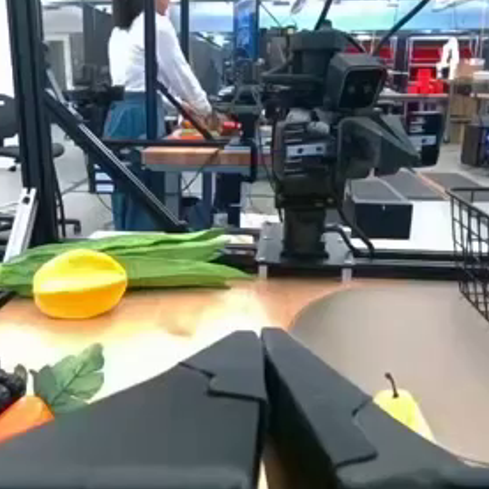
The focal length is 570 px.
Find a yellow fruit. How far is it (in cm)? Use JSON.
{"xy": [80, 279], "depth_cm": 61.0}
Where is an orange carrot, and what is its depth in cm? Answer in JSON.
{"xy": [25, 405], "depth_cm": 38.4}
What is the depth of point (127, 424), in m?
0.065
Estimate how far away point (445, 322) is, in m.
0.599
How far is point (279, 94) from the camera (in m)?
0.601
